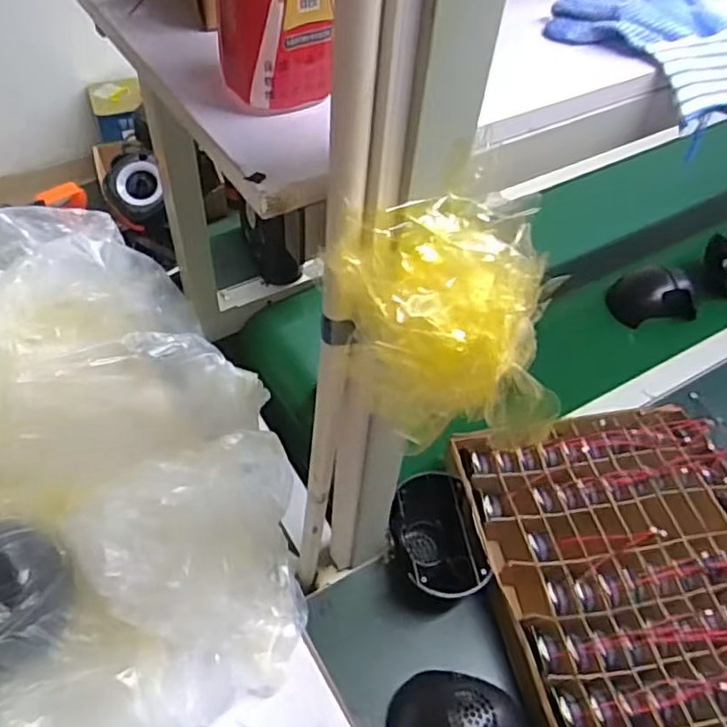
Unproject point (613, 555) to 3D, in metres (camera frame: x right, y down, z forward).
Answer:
(0.266, 0.206, 0.706)

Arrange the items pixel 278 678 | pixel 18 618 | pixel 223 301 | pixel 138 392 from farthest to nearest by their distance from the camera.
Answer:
pixel 223 301
pixel 138 392
pixel 278 678
pixel 18 618

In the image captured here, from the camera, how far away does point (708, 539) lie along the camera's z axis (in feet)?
2.387

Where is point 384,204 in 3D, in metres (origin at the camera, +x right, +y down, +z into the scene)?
(0.010, -0.083, 0.332)

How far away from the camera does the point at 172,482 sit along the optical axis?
24.70 inches

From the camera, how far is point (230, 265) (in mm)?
961

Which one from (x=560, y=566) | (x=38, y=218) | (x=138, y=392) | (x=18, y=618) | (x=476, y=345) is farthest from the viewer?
(x=38, y=218)

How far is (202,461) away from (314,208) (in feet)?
1.293

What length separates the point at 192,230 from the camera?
2.736 feet

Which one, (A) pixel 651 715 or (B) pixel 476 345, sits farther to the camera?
(A) pixel 651 715

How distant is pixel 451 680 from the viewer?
0.608 m

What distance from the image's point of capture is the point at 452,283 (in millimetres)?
315

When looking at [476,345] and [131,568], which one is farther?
[131,568]

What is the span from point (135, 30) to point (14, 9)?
233.0 centimetres

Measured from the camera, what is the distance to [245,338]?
1077 mm

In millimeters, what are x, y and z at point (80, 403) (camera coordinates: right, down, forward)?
(-330, 47, 706)

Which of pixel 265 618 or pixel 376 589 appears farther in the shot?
pixel 376 589

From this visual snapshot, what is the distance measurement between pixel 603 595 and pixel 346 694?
0.937 feet

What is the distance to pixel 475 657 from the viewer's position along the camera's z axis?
692 mm

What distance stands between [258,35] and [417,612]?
0.597 m

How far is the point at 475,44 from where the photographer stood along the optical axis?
288 millimetres

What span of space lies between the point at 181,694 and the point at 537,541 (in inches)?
15.97

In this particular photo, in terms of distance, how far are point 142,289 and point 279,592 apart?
45.0 cm
